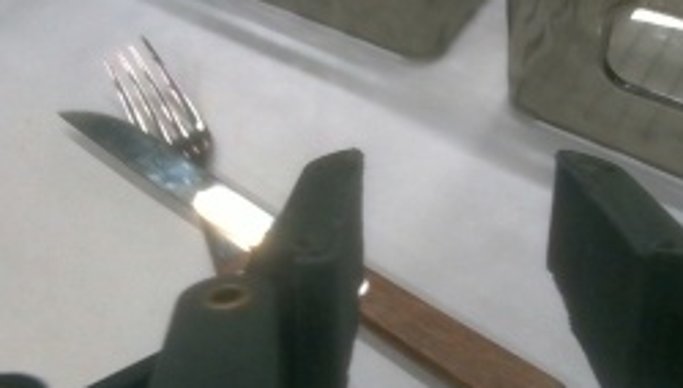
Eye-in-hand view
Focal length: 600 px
nearer to lens (the surface at (553,342) / the surface at (260,102)) - the surface at (553,342)
the surface at (304,334) distance to camera - 7.5 cm
the surface at (602,271) depth value - 7.9 cm
distance from the surface at (304,334) to the surface at (602,271) - 4.1 cm
the surface at (176,323) depth (from camera) - 6.9 cm
the surface at (536,280) z distance from camera - 17.1 cm
distance camera to the surface at (569,386) - 15.3 cm
